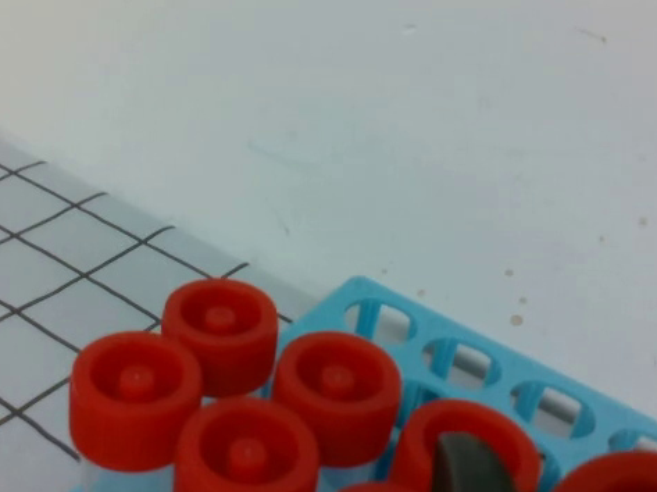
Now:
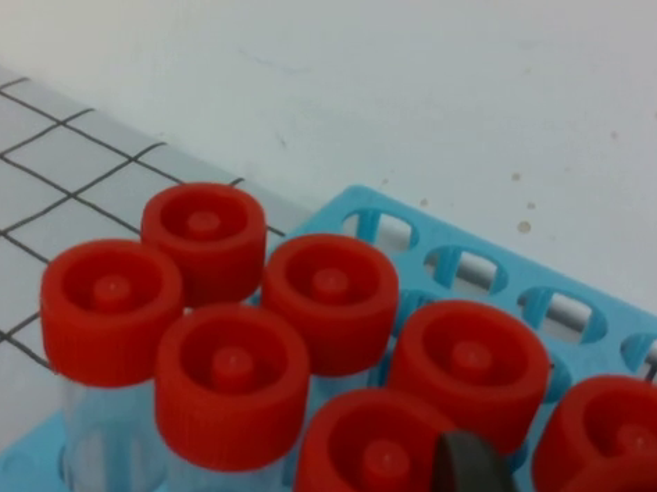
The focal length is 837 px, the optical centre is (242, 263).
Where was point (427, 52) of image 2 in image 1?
[425, 154]
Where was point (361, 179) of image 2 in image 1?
[362, 270]
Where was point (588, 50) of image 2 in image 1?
[575, 160]
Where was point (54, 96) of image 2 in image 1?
[69, 179]
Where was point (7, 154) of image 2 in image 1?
[23, 235]
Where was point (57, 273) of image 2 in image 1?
[86, 362]
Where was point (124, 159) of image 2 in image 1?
[134, 241]
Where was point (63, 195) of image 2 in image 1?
[75, 275]
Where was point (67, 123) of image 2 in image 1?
[81, 205]
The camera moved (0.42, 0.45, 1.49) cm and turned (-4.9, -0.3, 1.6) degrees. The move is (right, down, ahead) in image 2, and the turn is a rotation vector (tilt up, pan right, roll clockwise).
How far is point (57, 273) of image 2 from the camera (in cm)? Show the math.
In image 1: (86, 362)
Lens distortion: small
With the camera's turn undone = (86, 362) rotated by (4.9, 0.3, -1.6) degrees = (93, 294)
Disparity in x = 93 - 57 = 36 px
Pixels from centre = 93 - 242 = -149 px
Depth = (focal length × move right - pixels from centre × move ahead) / disparity = (837 × 0.42 - (-149) × 1.49) / 36 = (351.54 - (-222.01)) / 36 = 573.55 / 36 = 15.9 cm
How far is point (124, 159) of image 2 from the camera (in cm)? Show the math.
In image 1: (134, 241)
Lens distortion: small
With the camera's turn undone = (134, 241) rotated by (4.9, 0.3, -1.6) degrees = (136, 172)
Disparity in y = 172 - 159 = 13 px
Pixels from centre = 172 - 263 = -91 px
Depth = (focal length × move down - pixels from centre × move ahead) / disparity = (837 × 0.45 - (-91) × 1.49) / 13 = (376.65 - (-135.59)) / 13 = 512.24 / 13 = 39.4 cm
